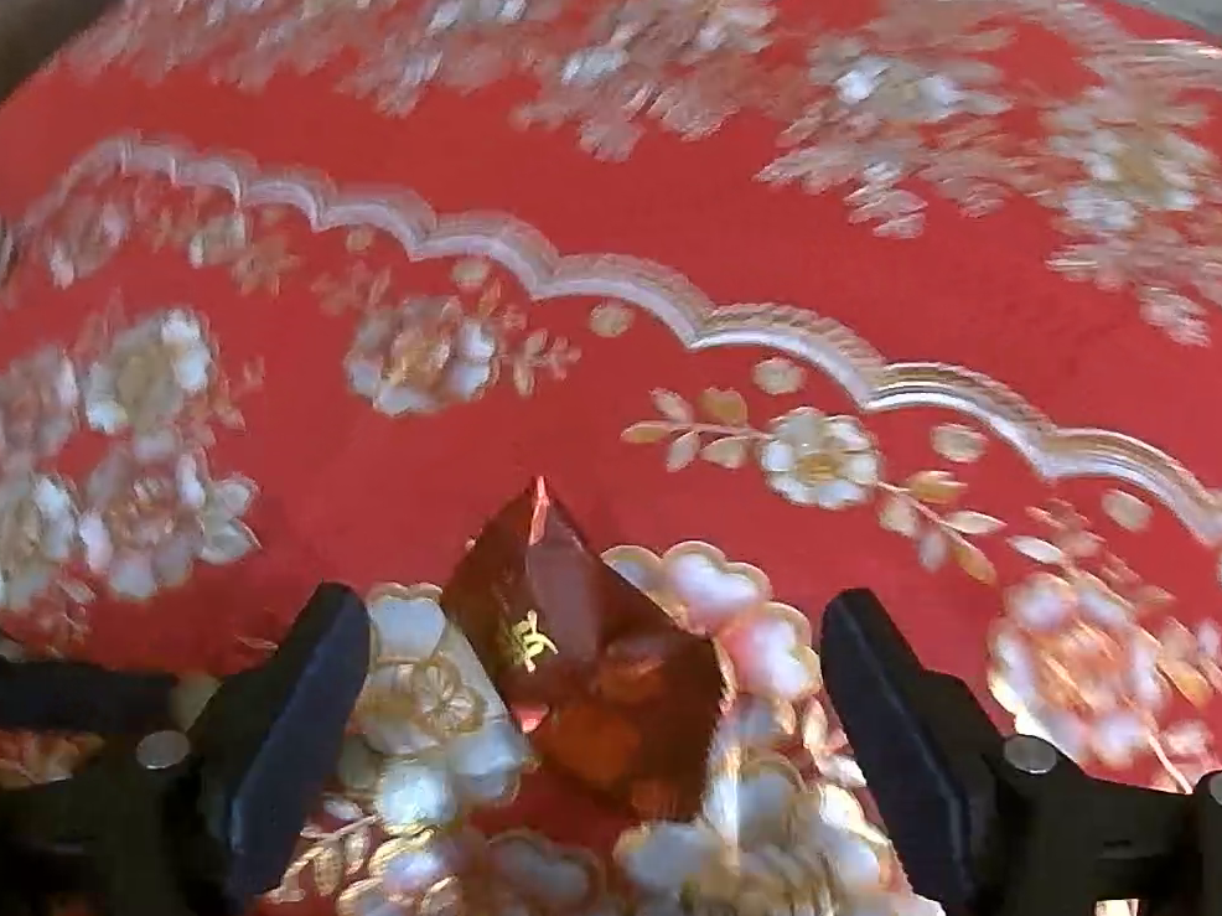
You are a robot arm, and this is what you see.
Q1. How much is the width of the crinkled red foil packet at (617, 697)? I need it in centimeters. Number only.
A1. 3.6

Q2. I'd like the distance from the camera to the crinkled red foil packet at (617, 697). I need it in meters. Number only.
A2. 0.135

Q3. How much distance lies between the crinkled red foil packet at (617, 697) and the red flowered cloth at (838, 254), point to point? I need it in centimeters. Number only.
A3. 15.3

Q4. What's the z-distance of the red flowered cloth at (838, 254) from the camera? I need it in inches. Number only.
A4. 8.8

